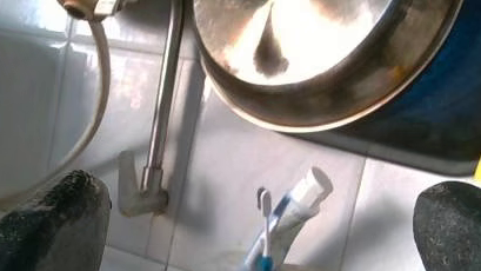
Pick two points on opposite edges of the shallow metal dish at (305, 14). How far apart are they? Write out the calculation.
True size ≈ 23.4 cm
Endpoints: (194, 14), (455, 14)
Apparent size = 455 - 194 = 261 px
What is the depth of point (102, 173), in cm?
57.0
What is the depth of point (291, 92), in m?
0.420
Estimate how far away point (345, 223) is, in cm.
47.8
